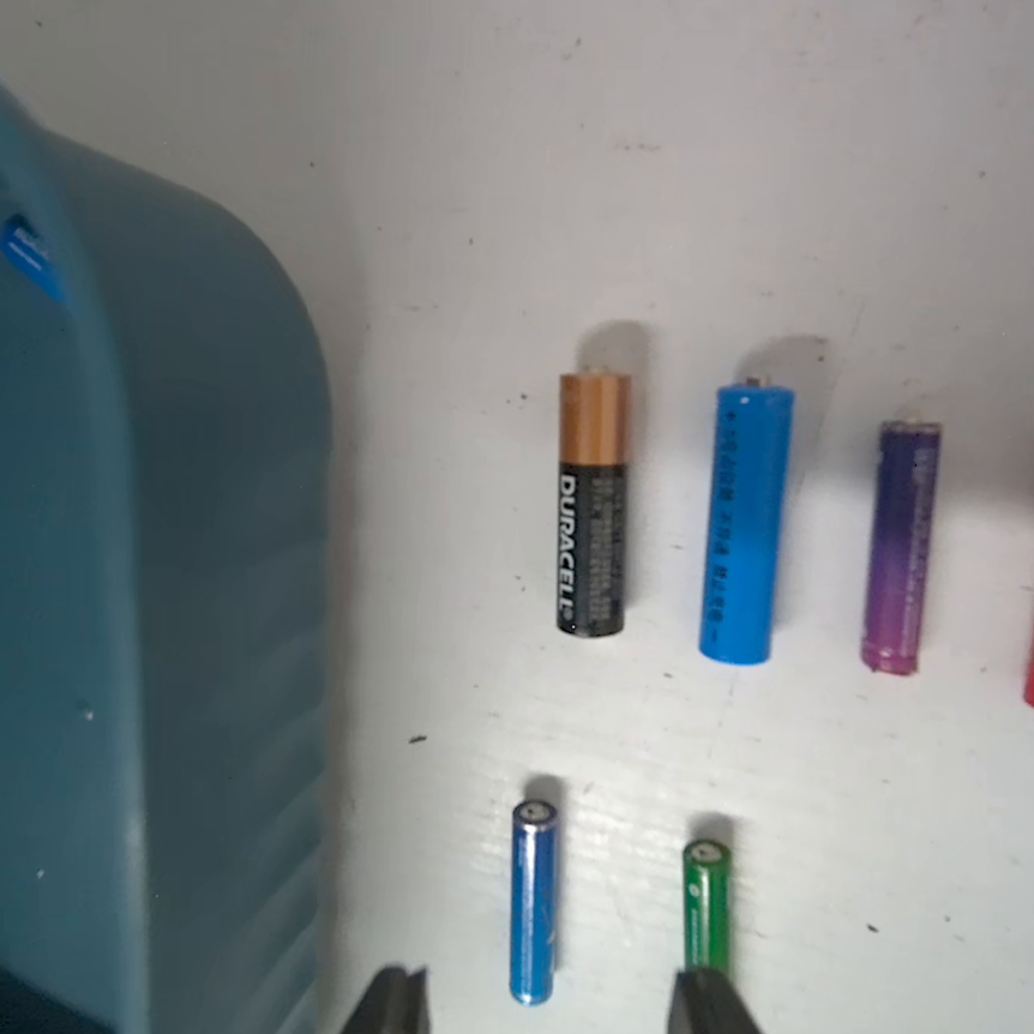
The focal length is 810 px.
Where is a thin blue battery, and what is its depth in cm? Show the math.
Location: (755, 410)
Opposite edges: (731, 662), (757, 383)
Size in pixels = √((757 - 731)² + (662 - 383)²) = 280 px
Physical size ≈ 4.8 cm
Distance = focal length × physical size / size in pixels = 810 × 4.8 / 280 = 13.9 cm
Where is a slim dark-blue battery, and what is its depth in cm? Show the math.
Location: (530, 819)
Opposite edges: (533, 1004), (534, 798)
Size in pixels = √((534 - 533)² + (1004 - 798)²) = 206 px
Physical size ≈ 4.5 cm
Distance = focal length × physical size / size in pixels = 810 × 4.5 / 206 = 17.7 cm
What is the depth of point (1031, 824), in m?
0.158
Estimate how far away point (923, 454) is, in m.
0.142
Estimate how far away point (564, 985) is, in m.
0.190
